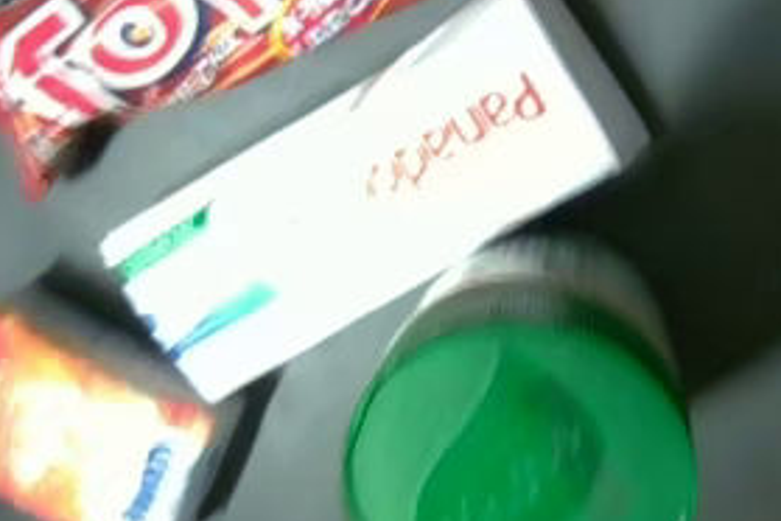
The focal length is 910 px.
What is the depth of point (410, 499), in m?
0.169
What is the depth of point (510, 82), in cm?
20.1
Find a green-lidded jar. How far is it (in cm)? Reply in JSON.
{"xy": [522, 469], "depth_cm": 16.3}
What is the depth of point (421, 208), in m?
0.212
